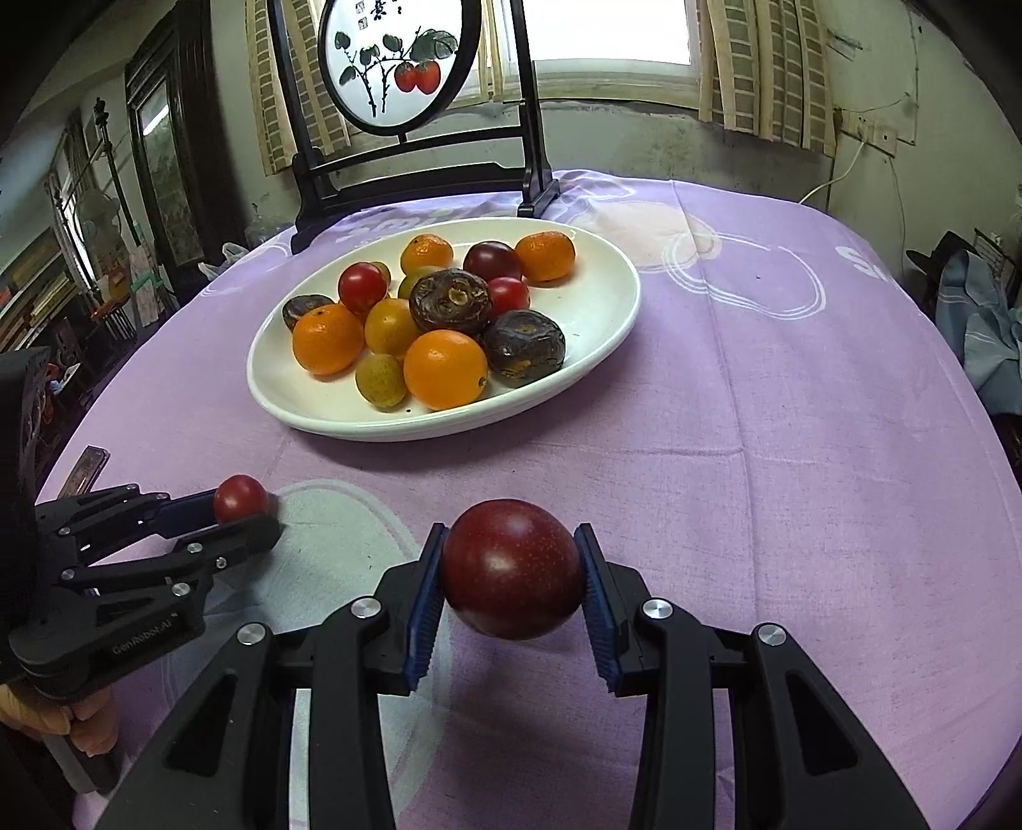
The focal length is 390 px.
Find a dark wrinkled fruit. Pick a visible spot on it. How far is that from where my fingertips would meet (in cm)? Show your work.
Where the fingertips would meet: pixel (516, 543), depth ≈ 12.9 cm
Dark wrinkled fruit: pixel (452, 298), depth ≈ 18.7 cm
Ahead = object depth − fingertip depth = 18.7 − 12.9 = 5.8 cm
Right of the fingertips ≈ -3.1 cm
Down from the fingertips ≈ -10.5 cm
Total distance = √(ahead² + right² + down²) = √(5.8² + (-3.1)² + (-10.5)²) = 12.4 cm
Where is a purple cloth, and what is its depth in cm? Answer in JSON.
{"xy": [785, 447], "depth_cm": 15.9}
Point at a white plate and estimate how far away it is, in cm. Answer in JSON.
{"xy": [594, 306], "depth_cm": 23.7}
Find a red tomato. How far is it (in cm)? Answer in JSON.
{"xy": [239, 497], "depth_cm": 14.8}
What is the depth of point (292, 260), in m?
0.413
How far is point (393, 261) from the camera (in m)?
0.308
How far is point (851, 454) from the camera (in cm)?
14.7
